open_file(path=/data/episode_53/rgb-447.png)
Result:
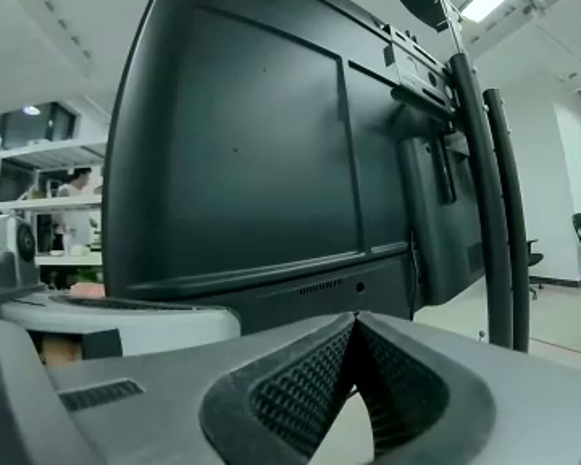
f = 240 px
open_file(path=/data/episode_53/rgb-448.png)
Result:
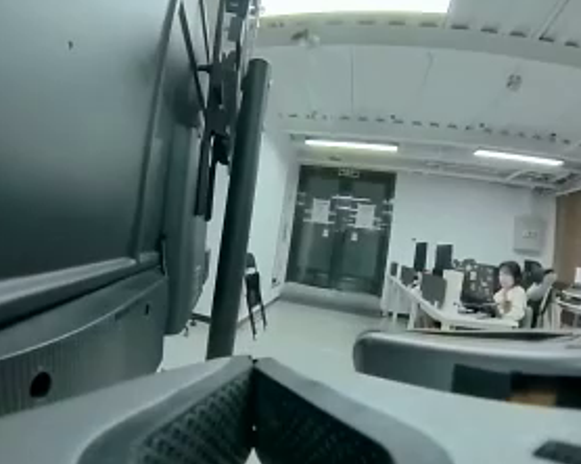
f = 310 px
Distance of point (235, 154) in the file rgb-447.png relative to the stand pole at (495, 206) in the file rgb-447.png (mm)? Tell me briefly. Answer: 436 mm or so.
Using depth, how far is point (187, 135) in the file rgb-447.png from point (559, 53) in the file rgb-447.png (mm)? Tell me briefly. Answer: Somewhere around 3646 mm.
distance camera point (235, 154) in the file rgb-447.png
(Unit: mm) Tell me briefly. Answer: I'd estimate 257 mm.
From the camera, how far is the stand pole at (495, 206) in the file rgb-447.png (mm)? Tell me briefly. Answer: About 335 mm from the camera.
